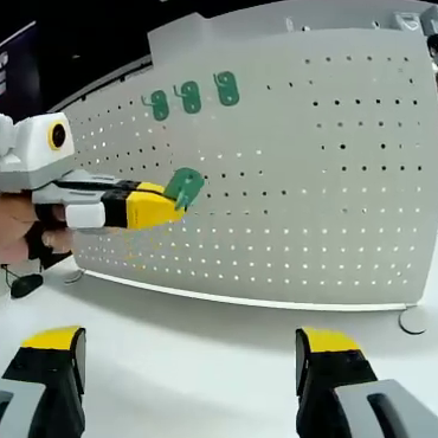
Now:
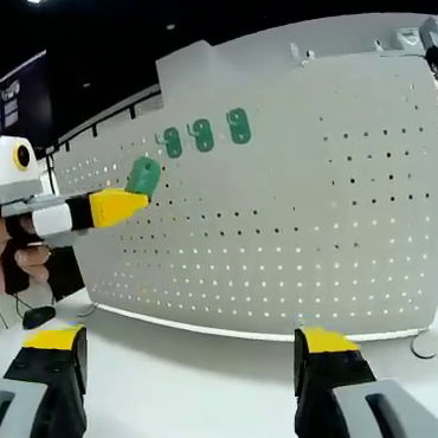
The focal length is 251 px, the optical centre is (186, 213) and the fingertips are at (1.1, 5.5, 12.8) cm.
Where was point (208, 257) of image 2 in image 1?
[194, 220]
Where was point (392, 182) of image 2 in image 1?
[384, 152]
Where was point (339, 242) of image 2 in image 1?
[327, 207]
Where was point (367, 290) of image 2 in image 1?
[355, 259]
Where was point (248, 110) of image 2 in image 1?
[236, 73]
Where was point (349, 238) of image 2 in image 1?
[338, 204]
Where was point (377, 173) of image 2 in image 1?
[368, 141]
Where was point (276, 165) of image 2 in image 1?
[264, 127]
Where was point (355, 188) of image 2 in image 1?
[345, 154]
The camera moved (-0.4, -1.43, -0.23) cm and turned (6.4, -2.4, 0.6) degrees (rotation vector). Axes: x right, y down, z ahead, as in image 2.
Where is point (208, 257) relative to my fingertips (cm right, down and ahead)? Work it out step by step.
In image 1: (194, 220)
Lens distortion: small
With the camera's turn undone = (194, 220) rotated by (-6.4, 2.4, -0.6) degrees = (205, 248)
Disparity in y = 248 − 257 = -9 px, too small to triangulate
Depth ≈ 37.1 cm
Right of the camera ≈ 3.4 cm
Down from the camera ≈ 6.6 cm
Offset = (right, down, depth) − fingertips = (3.4, 6.6, 37.1) − (1.1, 5.5, 12.8) = (2.3, 1.1, 24.3) cm
Is that point where the fingertips would close? no
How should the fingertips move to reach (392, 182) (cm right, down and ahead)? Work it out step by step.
In image 1: (384, 152)
Lens distortion: too large to triangulate
Depth ≈ 21.8 cm
Right of the camera ≈ 24.0 cm
Down from the camera ≈ -3.6 cm
Offset = (right, down, depth) − fingertips = (24.0, -3.6, 21.8) − (1.1, 5.5, 12.8) = (22.9, -9.1, 9.0) cm
Is that point where the fingertips would close? no
